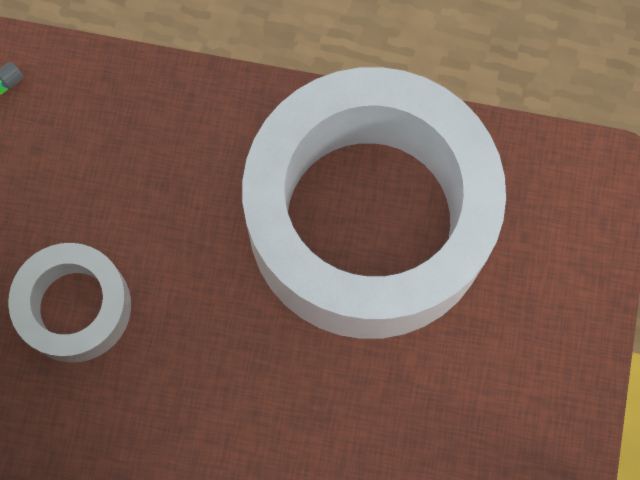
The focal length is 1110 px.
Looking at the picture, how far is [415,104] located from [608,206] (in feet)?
0.361

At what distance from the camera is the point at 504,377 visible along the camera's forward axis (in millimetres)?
496

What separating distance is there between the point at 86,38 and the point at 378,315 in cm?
20.6

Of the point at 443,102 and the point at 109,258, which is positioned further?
the point at 109,258

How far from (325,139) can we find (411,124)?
41 millimetres

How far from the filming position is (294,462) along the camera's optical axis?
486mm

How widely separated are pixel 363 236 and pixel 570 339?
0.344ft

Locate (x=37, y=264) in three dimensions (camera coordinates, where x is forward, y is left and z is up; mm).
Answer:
(489, 125, -11)

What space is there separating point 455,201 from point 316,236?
67mm

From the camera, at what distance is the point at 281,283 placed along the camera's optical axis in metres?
0.461

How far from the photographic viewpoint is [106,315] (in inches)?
19.02

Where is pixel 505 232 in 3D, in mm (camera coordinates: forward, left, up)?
(513, -86, 3)

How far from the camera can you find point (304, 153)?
0.494 metres

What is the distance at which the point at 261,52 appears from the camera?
136.3 centimetres

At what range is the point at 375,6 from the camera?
4.524 feet

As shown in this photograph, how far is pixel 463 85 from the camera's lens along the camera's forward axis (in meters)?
1.352

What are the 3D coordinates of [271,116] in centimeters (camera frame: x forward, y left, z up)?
(47.6, 2.1, 5.3)

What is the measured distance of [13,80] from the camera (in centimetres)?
52.3

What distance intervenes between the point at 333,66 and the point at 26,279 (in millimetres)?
913

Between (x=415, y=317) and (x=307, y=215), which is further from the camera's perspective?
(x=307, y=215)

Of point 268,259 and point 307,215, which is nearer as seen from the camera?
point 268,259
